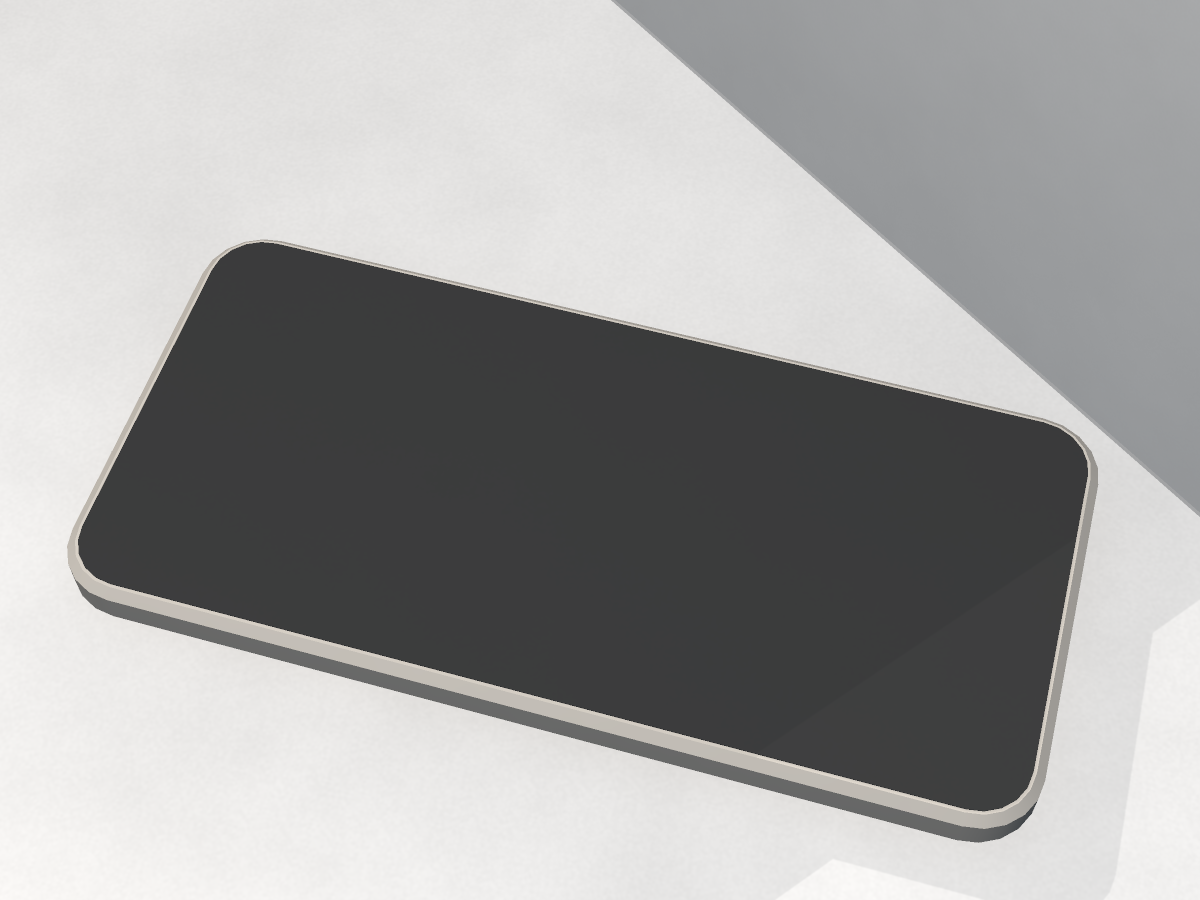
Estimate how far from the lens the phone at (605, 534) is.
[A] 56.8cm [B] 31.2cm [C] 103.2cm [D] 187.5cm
B
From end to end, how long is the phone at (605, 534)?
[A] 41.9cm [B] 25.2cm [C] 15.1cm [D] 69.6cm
C
